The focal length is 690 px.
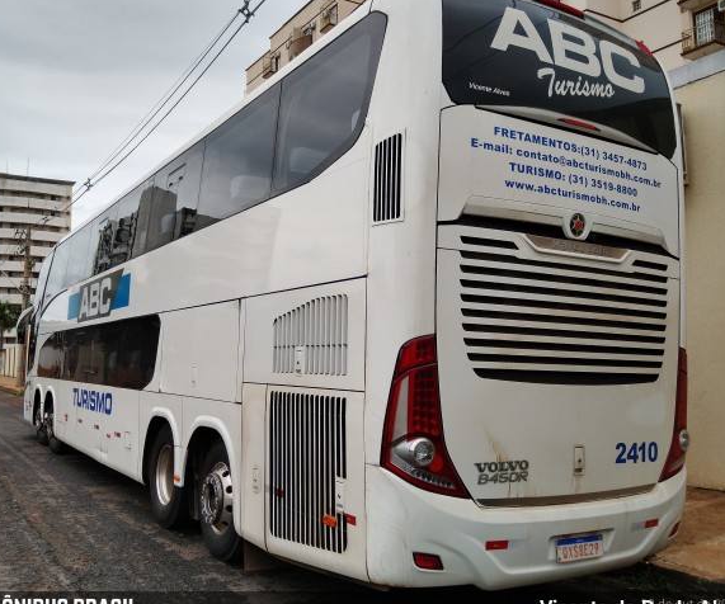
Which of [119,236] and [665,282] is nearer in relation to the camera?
[665,282]

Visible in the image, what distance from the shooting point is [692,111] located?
8.16 metres

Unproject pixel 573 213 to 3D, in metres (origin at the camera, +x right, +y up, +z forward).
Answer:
(1.31, 0.55, 4.27)

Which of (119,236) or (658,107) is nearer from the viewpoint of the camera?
(658,107)

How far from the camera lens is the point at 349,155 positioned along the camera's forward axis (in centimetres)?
432

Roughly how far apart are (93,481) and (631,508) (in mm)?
7488

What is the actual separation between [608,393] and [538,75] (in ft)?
6.76

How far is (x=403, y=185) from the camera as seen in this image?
3881 mm

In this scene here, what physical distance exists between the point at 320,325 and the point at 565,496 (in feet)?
5.90

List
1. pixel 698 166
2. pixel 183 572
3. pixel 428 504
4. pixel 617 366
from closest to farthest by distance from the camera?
pixel 428 504 → pixel 617 366 → pixel 183 572 → pixel 698 166

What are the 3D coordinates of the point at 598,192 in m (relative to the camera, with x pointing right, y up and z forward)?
(1.51, 0.70, 4.41)

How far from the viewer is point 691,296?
8109 mm

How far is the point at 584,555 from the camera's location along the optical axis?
4.04 m

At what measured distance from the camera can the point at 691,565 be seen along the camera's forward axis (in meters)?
5.33

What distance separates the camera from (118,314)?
851cm

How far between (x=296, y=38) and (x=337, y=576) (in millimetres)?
44521

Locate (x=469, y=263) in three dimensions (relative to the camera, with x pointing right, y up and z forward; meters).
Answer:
(0.61, 0.22, 3.91)

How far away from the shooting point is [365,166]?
13.6 feet

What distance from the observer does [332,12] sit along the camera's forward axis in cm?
4153

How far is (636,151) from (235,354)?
3.33 metres

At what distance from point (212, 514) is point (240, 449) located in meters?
0.95

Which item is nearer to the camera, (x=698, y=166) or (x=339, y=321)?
(x=339, y=321)

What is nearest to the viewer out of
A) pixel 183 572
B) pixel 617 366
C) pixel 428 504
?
pixel 428 504
